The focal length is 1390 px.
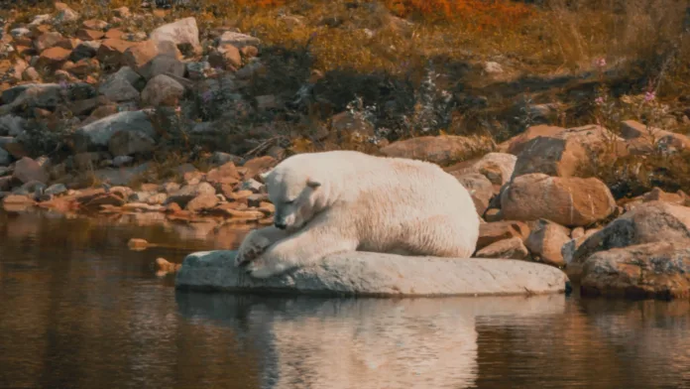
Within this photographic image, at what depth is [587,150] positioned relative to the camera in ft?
62.7

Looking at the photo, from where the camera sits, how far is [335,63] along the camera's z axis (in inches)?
1153

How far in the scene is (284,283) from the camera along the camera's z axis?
41.4 feet

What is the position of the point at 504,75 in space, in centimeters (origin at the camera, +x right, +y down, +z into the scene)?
(323, -240, 2811)

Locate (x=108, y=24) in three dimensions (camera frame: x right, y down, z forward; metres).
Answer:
(-5.80, -4.17, 34.00)

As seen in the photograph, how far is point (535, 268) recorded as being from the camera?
522 inches

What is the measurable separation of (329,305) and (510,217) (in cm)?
575

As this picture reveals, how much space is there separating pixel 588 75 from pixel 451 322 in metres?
15.5

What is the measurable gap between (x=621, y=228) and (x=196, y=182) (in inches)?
440

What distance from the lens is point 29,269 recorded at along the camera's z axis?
1438 cm

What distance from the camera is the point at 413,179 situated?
13367 mm

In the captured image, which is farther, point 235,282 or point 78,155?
point 78,155

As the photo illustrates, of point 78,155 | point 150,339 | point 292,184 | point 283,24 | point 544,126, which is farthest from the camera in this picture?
point 283,24

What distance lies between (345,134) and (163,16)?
38.8 ft

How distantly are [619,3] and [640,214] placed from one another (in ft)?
55.9

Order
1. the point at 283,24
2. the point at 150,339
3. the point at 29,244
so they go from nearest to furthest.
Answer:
the point at 150,339, the point at 29,244, the point at 283,24

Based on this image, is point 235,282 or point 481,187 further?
point 481,187

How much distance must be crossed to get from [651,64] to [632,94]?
0.96 meters

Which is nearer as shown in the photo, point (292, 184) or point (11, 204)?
point (292, 184)

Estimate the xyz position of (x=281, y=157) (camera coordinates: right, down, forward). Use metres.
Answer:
(-1.14, -0.66, 24.67)

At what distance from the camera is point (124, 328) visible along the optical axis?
10.7 meters

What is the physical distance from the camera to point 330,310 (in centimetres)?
1180

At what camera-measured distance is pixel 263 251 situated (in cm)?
1273
